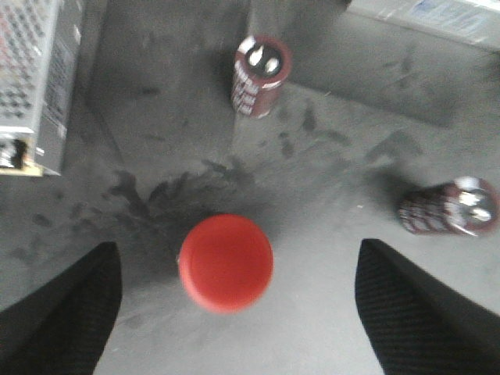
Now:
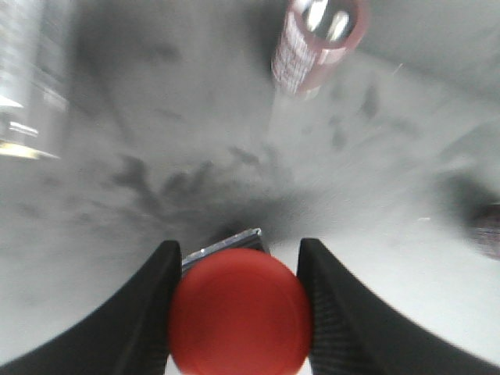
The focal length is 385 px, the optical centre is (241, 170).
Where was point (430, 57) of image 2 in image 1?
[351, 85]
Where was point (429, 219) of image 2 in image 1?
[363, 206]
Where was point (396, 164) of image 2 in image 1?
[333, 165]
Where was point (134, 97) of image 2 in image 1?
[125, 126]
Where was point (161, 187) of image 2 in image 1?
[149, 195]
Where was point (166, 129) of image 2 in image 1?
[151, 149]
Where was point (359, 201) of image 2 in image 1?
[307, 195]
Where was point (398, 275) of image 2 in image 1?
[342, 251]
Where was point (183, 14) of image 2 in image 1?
[161, 63]
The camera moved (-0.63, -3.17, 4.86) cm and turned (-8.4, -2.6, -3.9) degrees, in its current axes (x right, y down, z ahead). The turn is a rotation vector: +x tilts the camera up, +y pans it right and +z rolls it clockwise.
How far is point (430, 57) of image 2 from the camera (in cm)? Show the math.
In image 1: (351, 85)
Lens distortion: small
Without the rotation = (351, 85) rotated by (8.4, 2.6, 3.9) degrees = (383, 31)
Shift in x = 383 - 430 = -47 px
Pixels from centre = 383 - 241 = 142 px
Depth = (focal length * move right - pixels from centre * move ahead) / shift = (385 * (-0.63) - 142 * 4.86) / (-47) = (-242.55 - 690.12) / (-47) = -932.67 / (-47) = 19.8 cm
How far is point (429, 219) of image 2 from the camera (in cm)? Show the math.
In image 1: (363, 206)
Lens distortion: small
Without the rotation = (363, 206) rotated by (8.4, 2.6, 3.9) degrees = (381, 158)
Shift in y = 158 - 219 = -61 px
Pixels from centre = 158 - 170 = -12 px
Depth = (focal length * move down - pixels from centre * move ahead) / shift = (385 * (-3.17) - (-12) * 4.86) / (-61) = (-1220.45 - (-58.32)) / (-61) = -1162.13 / (-61) = 19.1 cm
